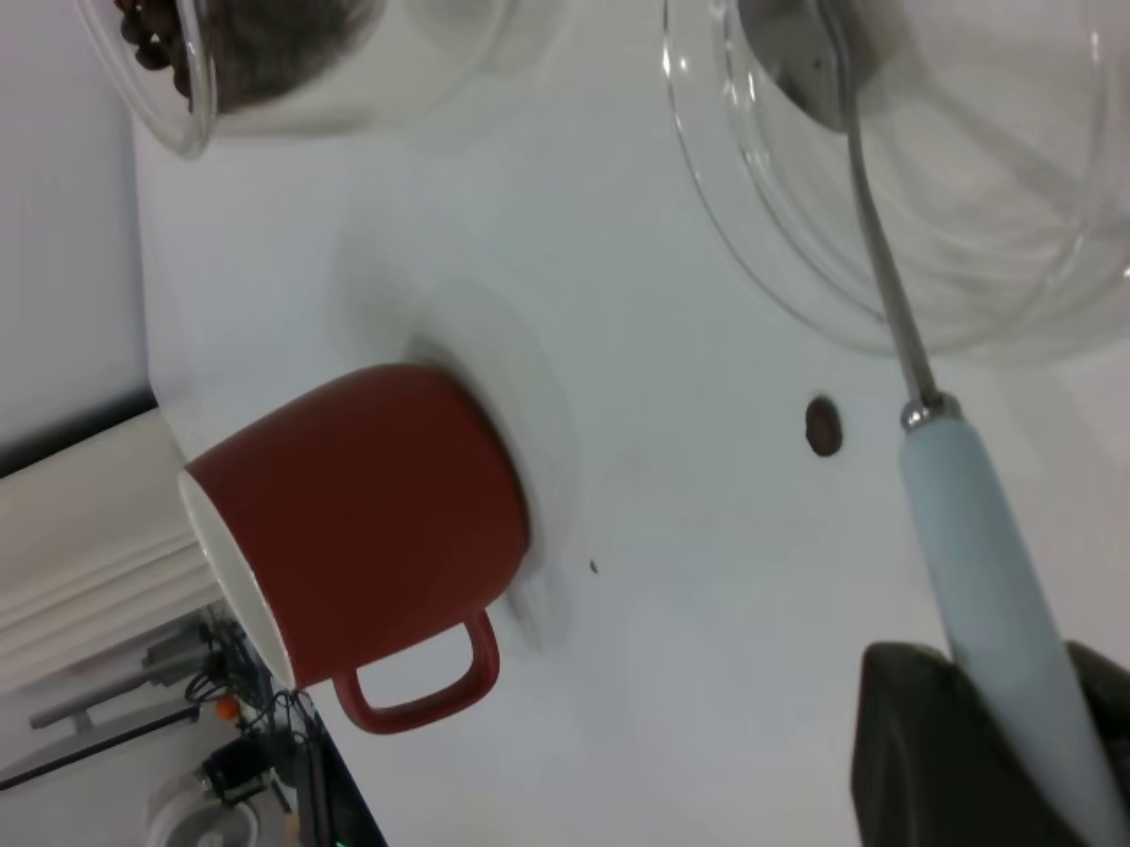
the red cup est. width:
10.7 cm
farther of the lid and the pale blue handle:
the lid
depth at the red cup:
32.2 cm
